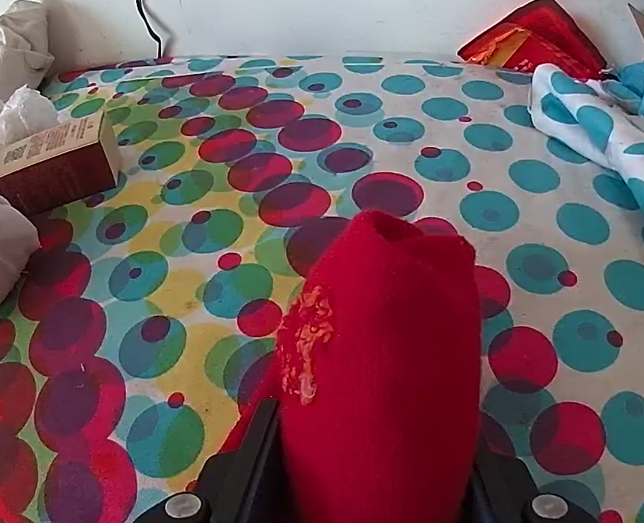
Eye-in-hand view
1. Find the depth of the spot at column 558, row 63. Round it. Use a full sentence.
The spot at column 558, row 63 has a depth from the camera of 0.25 meters.
2. How much is the distance from the spot at column 634, row 102 to the spot at column 104, row 312? Round it. Use a full sentence.
The spot at column 634, row 102 and the spot at column 104, row 312 are 0.30 meters apart.
3. Work out which of the spot at column 416, row 198 and the spot at column 323, row 400 is closer to the camera. Use a full sentence.
Of the spot at column 416, row 198 and the spot at column 323, row 400, nearest the camera position is the spot at column 323, row 400.
4. Using depth, how far is the spot at column 66, row 145 from the spot at column 188, row 465? Round it. Use a full sentence.
Taking depth into account, the spot at column 66, row 145 and the spot at column 188, row 465 are 0.15 meters apart.
5. distance from camera to the spot at column 188, row 465? Round it. Use a full sentence.
From the viewpoint of this photo, the spot at column 188, row 465 is 0.12 meters away.
6. Which is farther away in this picture, the spot at column 634, row 102 or the spot at column 104, row 312? Use a full sentence.
As for the spot at column 634, row 102 and the spot at column 104, row 312, the farther away is the spot at column 634, row 102.
